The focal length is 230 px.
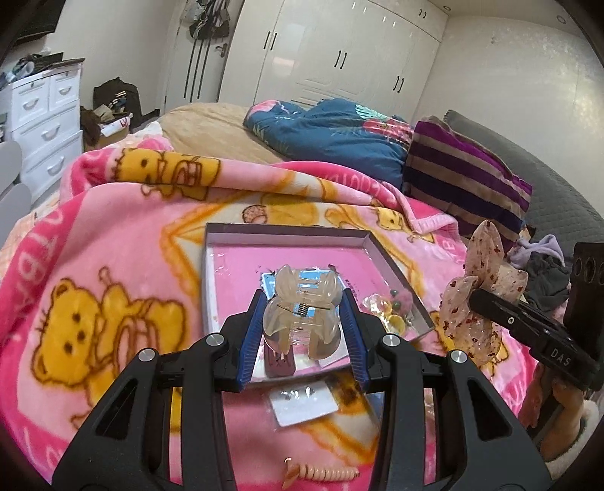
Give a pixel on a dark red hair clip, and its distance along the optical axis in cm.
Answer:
[278,363], 21.8 cm

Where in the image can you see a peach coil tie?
(321,474)

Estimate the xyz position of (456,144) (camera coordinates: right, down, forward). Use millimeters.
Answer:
(467, -291, 547)

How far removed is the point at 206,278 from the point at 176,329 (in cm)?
7.4

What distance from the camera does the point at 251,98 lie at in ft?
7.10

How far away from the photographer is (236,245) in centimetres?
35.3

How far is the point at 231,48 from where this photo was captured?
172.0cm

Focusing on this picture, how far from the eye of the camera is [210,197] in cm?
42.9

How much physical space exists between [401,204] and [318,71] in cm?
227.6

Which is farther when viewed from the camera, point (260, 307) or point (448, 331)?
point (448, 331)

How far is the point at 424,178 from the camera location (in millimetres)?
616

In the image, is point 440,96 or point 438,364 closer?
point 438,364

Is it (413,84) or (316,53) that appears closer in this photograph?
(316,53)

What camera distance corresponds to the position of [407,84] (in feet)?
7.14

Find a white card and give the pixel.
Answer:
[304, 406]

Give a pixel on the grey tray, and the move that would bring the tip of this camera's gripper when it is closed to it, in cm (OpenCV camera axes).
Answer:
(393, 270), offset (16.0, 1.7, 25.4)

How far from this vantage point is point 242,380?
0.204 ft

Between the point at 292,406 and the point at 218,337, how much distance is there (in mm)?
171

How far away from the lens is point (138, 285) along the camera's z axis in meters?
0.24

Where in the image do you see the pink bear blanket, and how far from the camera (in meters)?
(113, 234), 0.271 meters

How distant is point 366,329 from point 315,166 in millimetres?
520

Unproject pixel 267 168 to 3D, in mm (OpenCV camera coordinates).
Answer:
(-70, -149, 457)
